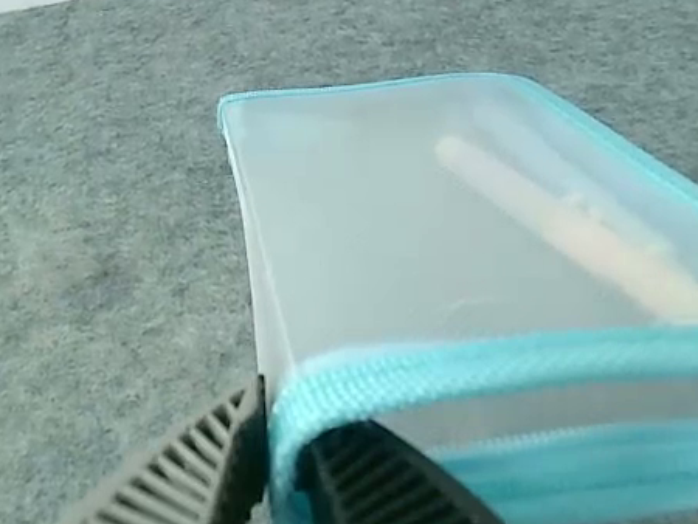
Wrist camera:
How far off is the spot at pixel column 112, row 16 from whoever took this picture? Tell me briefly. It's about 13.2 inches away.
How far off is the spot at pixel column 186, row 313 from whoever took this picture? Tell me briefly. It's about 8.8 inches away.
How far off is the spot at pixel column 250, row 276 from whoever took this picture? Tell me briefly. It's about 9.1 inches away.
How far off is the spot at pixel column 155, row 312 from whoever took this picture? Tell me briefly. It's about 8.9 inches away.
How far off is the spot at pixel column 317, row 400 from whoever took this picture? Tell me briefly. It's about 4.4 inches away.
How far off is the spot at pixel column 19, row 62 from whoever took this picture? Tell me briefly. It's about 12.7 inches away.
